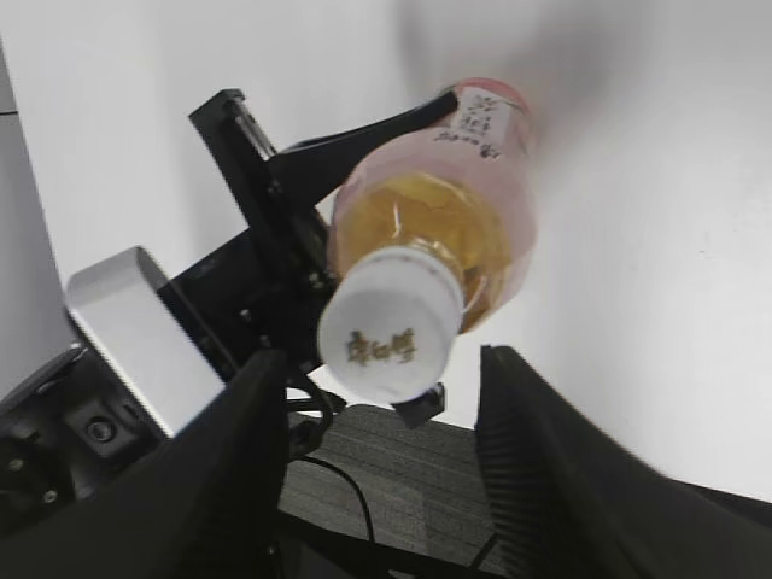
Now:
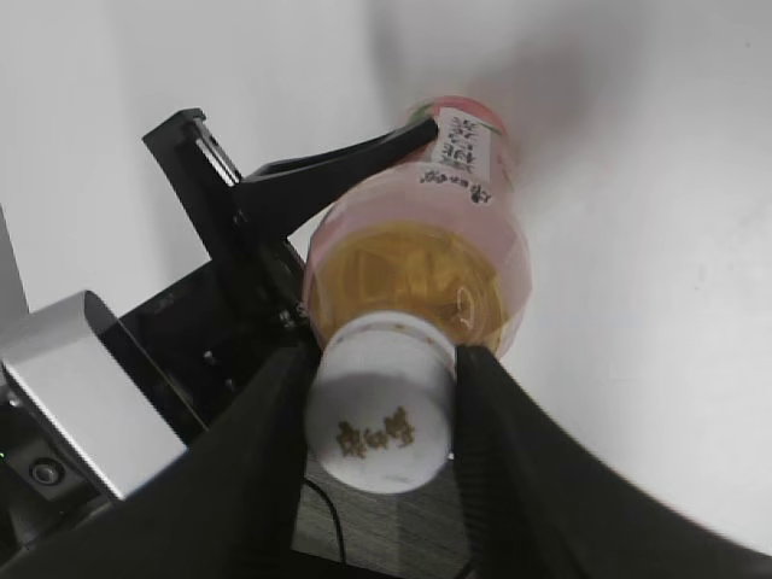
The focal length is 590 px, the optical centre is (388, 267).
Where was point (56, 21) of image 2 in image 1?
[101, 25]
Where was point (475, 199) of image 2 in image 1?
[484, 155]
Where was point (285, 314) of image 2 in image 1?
[314, 275]
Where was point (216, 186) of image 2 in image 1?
[253, 160]
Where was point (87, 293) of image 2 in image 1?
[138, 249]
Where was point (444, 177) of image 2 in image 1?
[456, 137]
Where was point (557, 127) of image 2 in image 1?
[575, 107]
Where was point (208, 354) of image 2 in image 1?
[244, 311]
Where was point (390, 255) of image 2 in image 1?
[410, 201]
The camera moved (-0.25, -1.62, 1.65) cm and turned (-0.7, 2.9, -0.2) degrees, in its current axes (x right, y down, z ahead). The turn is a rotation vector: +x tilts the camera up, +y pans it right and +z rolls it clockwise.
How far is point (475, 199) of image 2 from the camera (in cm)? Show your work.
In image 1: (484, 155)
Lens distortion: small
Without the rotation = (484, 155) rotated by (0.7, -2.9, 0.2) degrees = (454, 149)
Disparity in y = 149 - 199 = -50 px
Pixels from centre = 149 - 267 = -118 px
Depth = (focal length * move down - pixels from centre * move ahead) / disparity = (590 * (-1.62) - (-118) * 1.65) / (-50) = (-955.8 - (-194.7)) / (-50) = -761.1 / (-50) = 15.2 cm
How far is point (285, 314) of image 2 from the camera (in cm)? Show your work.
In image 1: (314, 275)
Lens distortion: small
Without the rotation = (314, 275) rotated by (0.7, -2.9, 0.2) degrees = (283, 268)
Disparity in y = 268 - 314 = -46 px
Pixels from centre = 268 - 267 = 1 px
Depth = (focal length * move down - pixels from centre * move ahead) / disparity = (590 * (-1.62) - 1 * 1.65) / (-46) = (-955.8 - 1.65) / (-46) = -957.45 / (-46) = 20.8 cm
